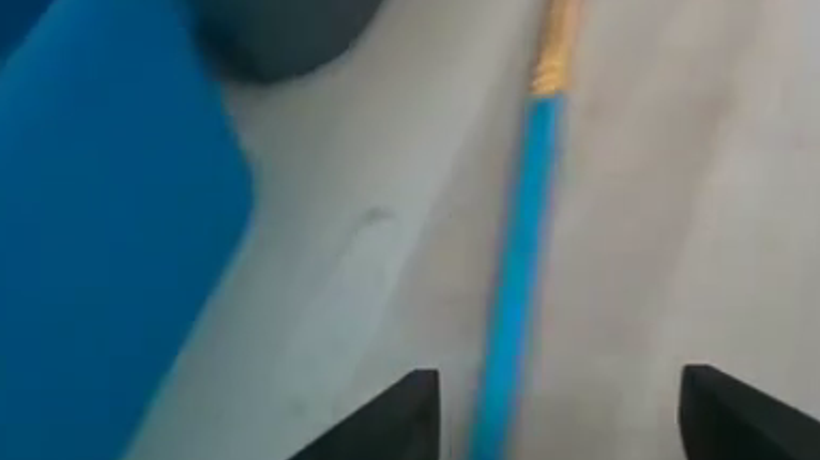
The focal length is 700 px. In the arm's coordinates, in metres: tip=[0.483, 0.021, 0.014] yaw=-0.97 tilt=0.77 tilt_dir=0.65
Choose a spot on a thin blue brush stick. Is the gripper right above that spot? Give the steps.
Thin blue brush stick: pixel (521, 257)
Where the gripper would land: (553, 409)
Error right in the image ≈ -0.005 m
Error up in the image ≈ 0.028 m
Image right, in the arm's axes = (cos(yaw), sin(yaw)) = (cos(-0.97), sin(-0.97)) = (0.565, -0.825)
Image up, in the arm's axes = (-sin(yaw), cos(yaw)) = (0.825, 0.565)
Move = error right * image right + error up * image up = -0.005 * (0.565, -0.825) + 0.028 * (0.825, 0.565) = (0.020, 0.020) m
Goal = tip + move = (0.483, 0.021) + (0.020, 0.020) = (0.503, 0.041) m
Length of the move = sqrt(0.020^2 + 0.020^2) = 0.028 m
Lined up (within 0.02 m)? 0.028 >= 0.02, so no
